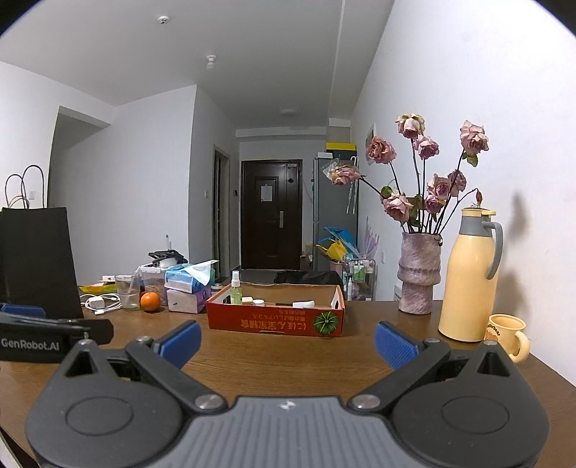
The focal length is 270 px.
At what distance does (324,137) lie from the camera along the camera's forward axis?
467.4cm

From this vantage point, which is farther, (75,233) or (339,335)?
(75,233)

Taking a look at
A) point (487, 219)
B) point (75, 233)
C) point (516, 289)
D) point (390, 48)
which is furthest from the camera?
point (75, 233)

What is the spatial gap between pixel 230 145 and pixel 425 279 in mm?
4491

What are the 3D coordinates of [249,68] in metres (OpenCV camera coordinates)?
(-0.444, -2.167, 2.444)

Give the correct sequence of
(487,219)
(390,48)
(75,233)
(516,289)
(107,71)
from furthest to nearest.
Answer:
(75,233), (107,71), (390,48), (516,289), (487,219)

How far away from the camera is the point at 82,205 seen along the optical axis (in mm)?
2983

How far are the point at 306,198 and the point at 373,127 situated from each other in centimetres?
278.5

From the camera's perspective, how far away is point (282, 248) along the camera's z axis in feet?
16.86

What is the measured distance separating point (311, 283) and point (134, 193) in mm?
2545

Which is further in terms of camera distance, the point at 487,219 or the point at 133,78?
the point at 133,78

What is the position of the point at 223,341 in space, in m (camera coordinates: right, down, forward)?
(-0.150, 0.185, 0.581)

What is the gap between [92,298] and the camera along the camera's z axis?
2.334ft

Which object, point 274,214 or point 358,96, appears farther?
point 274,214

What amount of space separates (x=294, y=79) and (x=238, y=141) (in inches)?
91.50

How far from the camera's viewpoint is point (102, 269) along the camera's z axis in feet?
10.12

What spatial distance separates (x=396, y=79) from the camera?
1.43 m

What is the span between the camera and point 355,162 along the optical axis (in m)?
3.20

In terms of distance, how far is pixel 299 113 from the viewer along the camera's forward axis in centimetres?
391.4

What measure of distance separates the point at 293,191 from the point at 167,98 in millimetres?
2881

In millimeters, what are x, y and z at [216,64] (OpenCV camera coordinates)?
(-802, -2153, 2300)

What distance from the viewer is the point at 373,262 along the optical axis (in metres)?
2.27

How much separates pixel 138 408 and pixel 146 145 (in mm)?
3611
